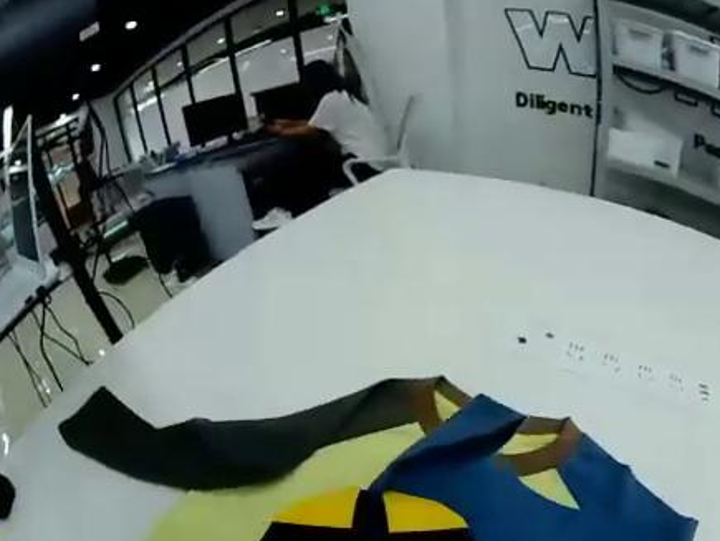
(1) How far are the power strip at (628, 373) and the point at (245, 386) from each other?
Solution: Roughly 15.3 inches.
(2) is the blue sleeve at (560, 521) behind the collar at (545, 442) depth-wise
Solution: No.
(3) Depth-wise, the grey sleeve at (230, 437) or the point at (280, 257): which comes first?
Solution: The grey sleeve at (230, 437).
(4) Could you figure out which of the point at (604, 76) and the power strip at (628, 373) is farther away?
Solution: The point at (604, 76).
